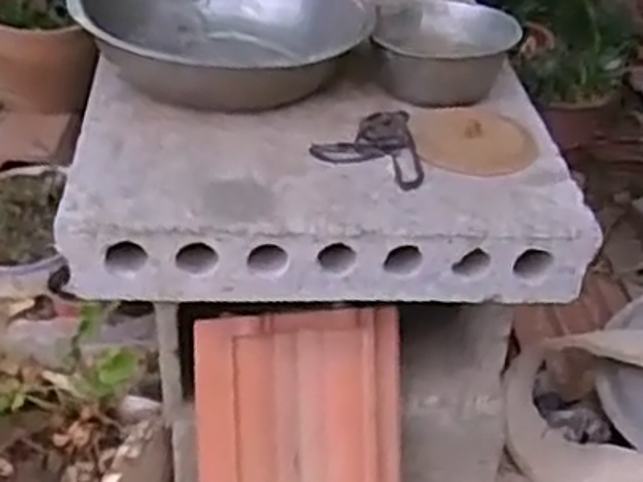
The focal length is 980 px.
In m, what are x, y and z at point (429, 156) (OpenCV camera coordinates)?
(0.110, -0.086, 1.002)

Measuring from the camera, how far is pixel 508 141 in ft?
3.354

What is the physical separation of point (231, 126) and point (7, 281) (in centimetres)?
57.6

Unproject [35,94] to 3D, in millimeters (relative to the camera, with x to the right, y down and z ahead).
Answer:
(-522, -268, 1841)

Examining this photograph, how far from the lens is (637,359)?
4.002ft

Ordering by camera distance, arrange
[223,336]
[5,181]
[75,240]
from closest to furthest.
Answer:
[75,240]
[223,336]
[5,181]

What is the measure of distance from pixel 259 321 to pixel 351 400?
5.05 inches

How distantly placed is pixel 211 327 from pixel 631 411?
57.7cm

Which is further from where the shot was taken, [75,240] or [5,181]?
[5,181]

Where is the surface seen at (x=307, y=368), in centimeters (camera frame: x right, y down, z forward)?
(-1.4, 13.0, 99.4)

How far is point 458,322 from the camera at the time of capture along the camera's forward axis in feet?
3.673

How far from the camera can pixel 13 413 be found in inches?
44.65

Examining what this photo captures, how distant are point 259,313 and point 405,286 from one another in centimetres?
14.8

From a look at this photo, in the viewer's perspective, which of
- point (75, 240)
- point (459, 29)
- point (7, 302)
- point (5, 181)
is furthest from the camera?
point (5, 181)

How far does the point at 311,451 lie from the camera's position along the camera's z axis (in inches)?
39.55

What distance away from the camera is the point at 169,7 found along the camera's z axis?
1159 mm

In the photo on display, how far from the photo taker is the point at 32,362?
1.194 m

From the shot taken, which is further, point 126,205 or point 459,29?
point 459,29

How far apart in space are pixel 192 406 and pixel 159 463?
0.526 feet

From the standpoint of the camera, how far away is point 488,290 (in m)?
0.932

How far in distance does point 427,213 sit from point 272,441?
28.6 centimetres

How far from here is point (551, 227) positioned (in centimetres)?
91.6

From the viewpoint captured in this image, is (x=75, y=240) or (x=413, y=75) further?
(x=413, y=75)
